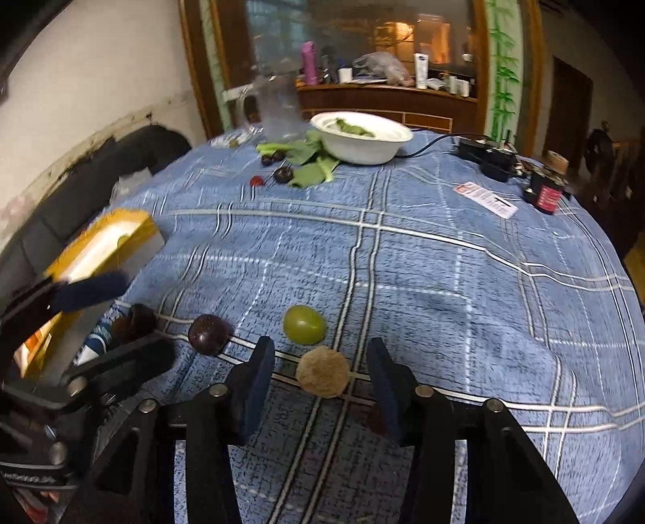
Find a tan round fruit. Give the pixel, then the depth in cm. Answer: (x=322, y=373), 12.5 centimeters
Any green grape in view? (Y/N) Answer: Y
depth from camera for the plum at (x=206, y=333)
Answer in cm. Leave out the unit. Answer: 14.1
Estimate depth: the spot at (x=292, y=440). Answer in cm. Leave out the unit. Answer: 11.3
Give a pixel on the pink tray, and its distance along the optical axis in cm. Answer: not in this picture
